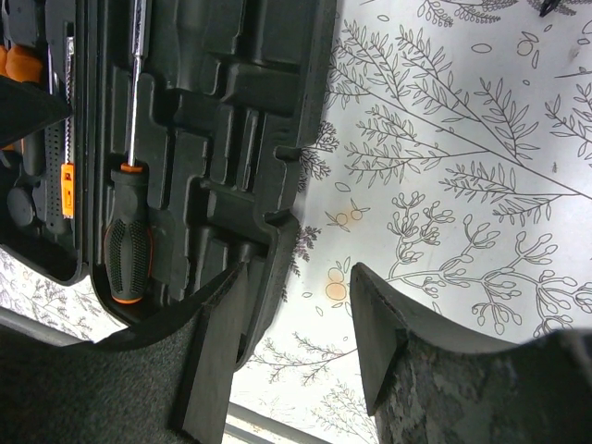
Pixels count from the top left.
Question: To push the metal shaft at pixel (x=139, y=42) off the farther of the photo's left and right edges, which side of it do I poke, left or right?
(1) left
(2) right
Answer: (1) left

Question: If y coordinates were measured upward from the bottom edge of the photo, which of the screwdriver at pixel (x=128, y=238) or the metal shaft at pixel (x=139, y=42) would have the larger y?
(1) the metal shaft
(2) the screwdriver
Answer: (1) the metal shaft

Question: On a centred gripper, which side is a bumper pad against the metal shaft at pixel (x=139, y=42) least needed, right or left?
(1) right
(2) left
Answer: (1) right

